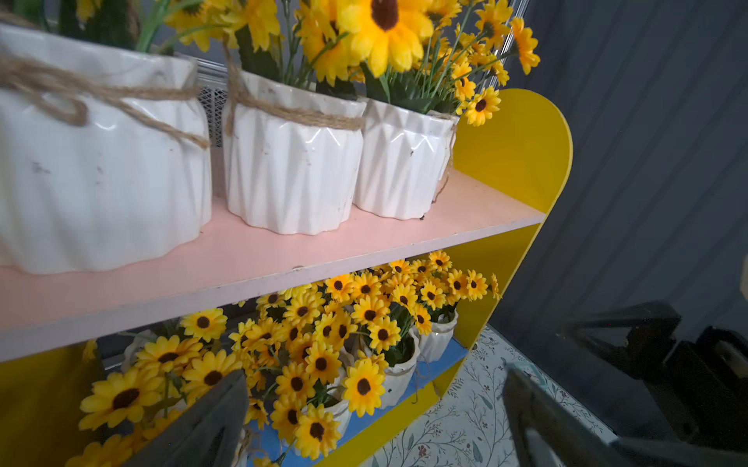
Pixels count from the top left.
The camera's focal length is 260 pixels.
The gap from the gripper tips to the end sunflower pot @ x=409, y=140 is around 15.8cm.
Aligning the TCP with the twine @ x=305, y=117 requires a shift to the left.
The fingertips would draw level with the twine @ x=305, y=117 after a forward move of 8.8cm.
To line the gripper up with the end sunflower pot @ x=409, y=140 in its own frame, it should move 2.7cm to the right and 5.7cm up.
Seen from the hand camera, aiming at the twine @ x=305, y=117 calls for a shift up.
